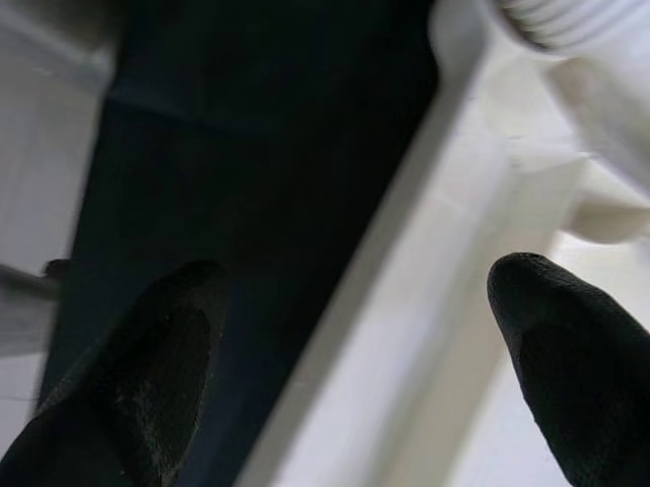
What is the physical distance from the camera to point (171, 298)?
0.074 meters

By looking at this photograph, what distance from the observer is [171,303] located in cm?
7.3

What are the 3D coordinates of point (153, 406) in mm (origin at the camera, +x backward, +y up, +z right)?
(-64, -26, -27)

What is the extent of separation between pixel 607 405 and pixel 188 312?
2.79 inches

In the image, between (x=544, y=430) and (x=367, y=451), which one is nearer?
(x=544, y=430)

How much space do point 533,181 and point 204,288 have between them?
12.4 cm

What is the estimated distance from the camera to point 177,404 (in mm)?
71

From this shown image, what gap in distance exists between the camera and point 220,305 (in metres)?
0.093

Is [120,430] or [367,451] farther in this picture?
[367,451]

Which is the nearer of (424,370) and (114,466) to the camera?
(114,466)

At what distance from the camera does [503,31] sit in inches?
4.71

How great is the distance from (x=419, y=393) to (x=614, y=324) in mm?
90

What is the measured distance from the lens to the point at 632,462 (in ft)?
0.201

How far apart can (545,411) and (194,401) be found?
66 mm

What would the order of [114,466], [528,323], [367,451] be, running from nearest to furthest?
[114,466] → [528,323] → [367,451]

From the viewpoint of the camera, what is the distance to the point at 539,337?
7.9 cm

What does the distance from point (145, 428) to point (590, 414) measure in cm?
7.0

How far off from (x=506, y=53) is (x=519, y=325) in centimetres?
8.5

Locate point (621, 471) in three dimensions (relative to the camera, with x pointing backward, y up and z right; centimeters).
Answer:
(-6.2, -3.5, 4.4)

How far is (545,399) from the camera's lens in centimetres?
7.7

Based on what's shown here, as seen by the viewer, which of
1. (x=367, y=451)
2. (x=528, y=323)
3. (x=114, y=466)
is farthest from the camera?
(x=367, y=451)

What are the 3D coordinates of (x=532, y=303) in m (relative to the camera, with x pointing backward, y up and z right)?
(-0.082, -0.013, 0.041)

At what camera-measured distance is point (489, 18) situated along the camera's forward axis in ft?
0.390
